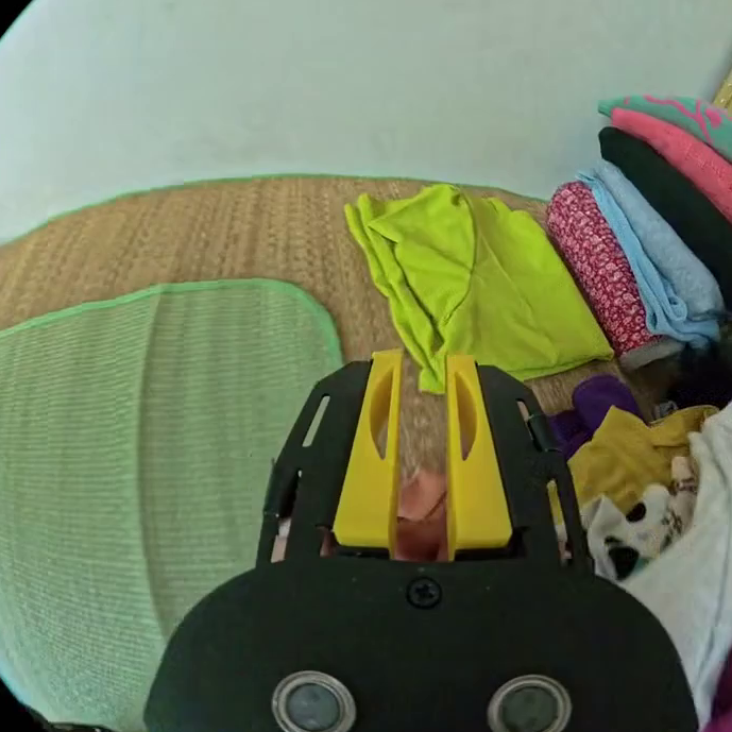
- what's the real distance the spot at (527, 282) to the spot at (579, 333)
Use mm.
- Around 131 mm.
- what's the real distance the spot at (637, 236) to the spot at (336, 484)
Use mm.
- Around 643 mm.
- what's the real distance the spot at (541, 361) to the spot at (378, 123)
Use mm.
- Around 616 mm.
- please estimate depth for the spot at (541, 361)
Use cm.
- The spot at (541, 361) sits about 39.4 cm away.
